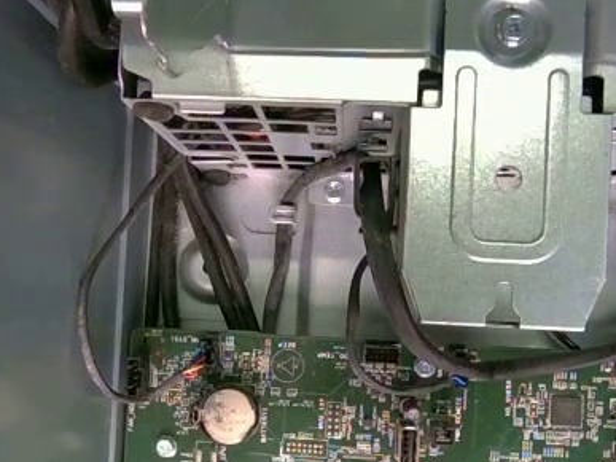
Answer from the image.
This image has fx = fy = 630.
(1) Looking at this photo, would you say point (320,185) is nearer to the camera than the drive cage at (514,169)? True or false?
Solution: false
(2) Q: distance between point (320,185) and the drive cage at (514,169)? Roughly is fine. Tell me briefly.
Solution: About 106 millimetres, straight-line.
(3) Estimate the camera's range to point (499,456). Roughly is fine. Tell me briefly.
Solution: 222 millimetres.
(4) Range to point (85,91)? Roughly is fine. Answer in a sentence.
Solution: I'd estimate 200 millimetres.
